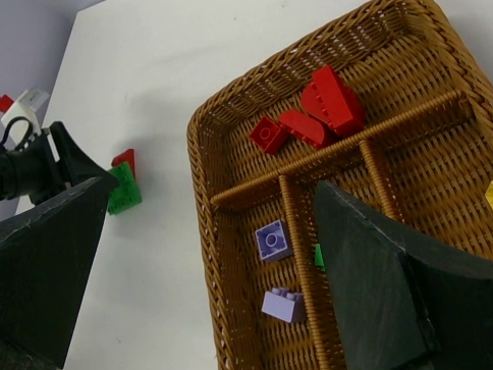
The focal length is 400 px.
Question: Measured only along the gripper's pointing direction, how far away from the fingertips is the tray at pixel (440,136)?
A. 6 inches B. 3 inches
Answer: A.

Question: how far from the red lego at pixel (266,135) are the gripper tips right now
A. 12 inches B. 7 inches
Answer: A.

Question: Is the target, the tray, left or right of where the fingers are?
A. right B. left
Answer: A.

